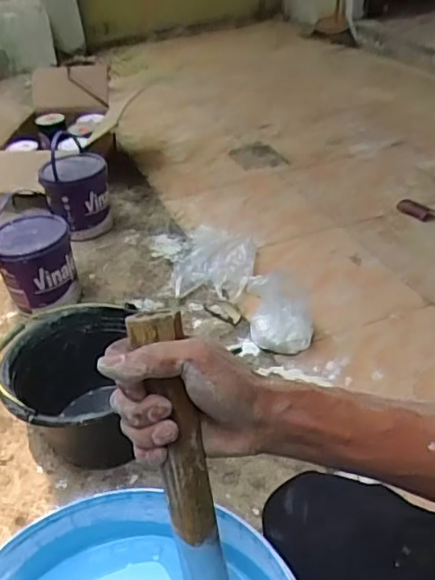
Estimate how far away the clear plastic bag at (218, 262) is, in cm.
152.8
